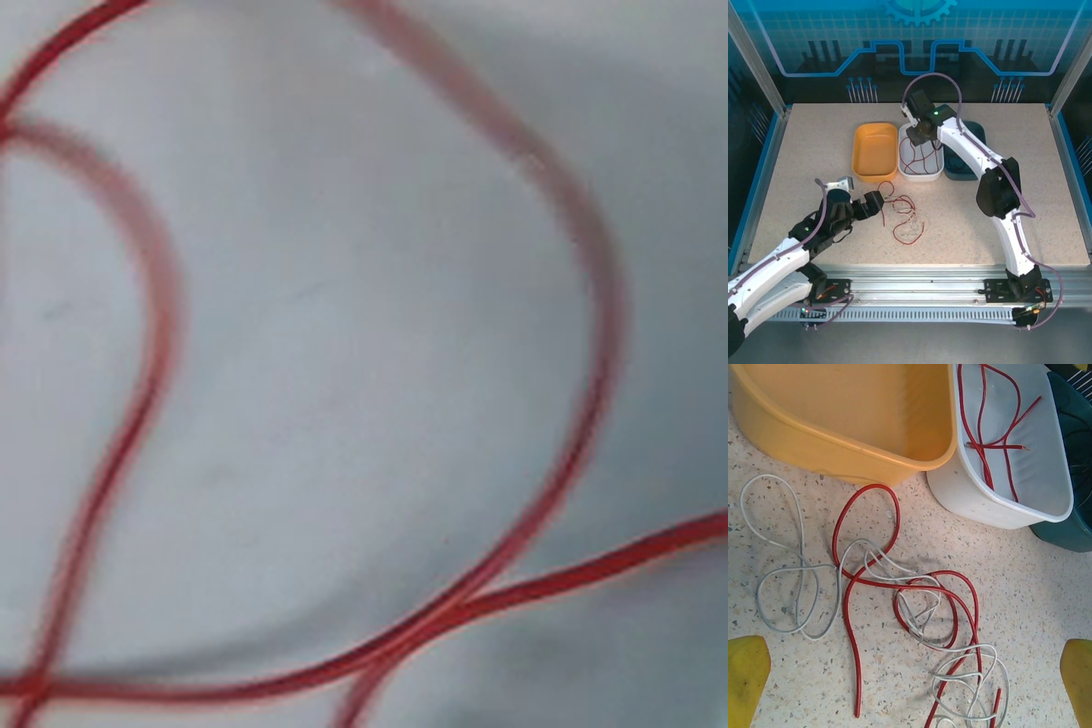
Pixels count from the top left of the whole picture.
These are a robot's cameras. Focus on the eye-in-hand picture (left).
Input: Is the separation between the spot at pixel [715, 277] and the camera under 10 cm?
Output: no
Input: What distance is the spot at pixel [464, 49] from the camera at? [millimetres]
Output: 231 mm
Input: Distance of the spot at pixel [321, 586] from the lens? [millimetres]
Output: 236 mm
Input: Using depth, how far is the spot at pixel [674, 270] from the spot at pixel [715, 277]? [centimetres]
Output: 0.9 cm
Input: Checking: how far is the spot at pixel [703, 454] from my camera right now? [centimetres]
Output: 21.4 cm
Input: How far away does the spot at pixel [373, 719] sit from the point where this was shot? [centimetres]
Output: 23.5 cm
